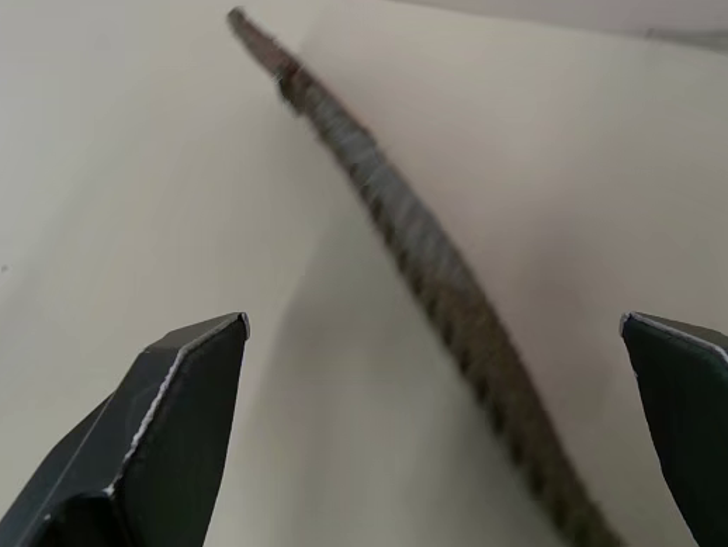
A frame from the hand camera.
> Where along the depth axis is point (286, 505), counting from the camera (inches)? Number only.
3.9
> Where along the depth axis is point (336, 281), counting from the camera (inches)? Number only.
4.7
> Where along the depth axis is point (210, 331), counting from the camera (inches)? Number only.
3.3
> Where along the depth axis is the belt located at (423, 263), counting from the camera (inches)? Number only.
3.9
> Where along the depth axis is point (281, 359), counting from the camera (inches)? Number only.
4.5
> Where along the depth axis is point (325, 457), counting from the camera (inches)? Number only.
4.1
